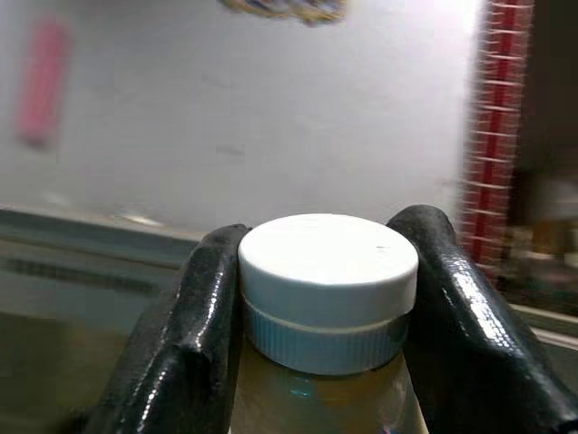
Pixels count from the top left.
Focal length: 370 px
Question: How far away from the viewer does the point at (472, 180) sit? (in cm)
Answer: That's 81.7cm.

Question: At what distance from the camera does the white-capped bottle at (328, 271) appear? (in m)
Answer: Roughly 0.064m from the viewpoint.

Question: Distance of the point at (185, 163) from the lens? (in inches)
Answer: Approximately 33.1in.

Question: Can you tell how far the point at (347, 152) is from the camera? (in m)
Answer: Looks like 0.830m.

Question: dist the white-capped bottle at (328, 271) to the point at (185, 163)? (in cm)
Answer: About 82.5cm, straight-line.

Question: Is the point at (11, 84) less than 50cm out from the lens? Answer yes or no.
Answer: no

